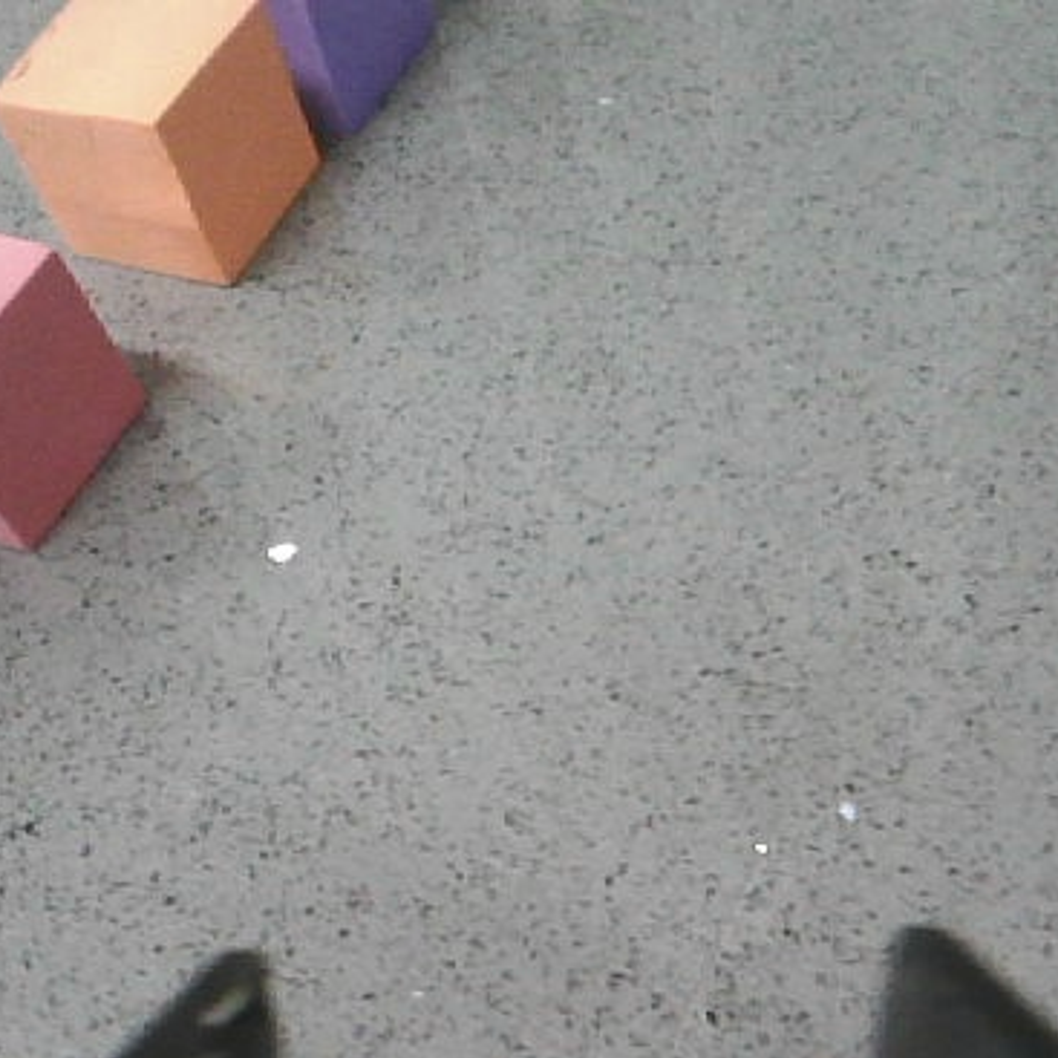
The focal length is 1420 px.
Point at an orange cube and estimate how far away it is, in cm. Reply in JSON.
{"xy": [151, 116], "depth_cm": 39.5}
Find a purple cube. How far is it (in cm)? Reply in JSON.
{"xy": [341, 70], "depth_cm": 45.6}
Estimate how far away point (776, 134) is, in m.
0.442
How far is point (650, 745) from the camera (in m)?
0.333
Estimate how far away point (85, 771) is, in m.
0.355
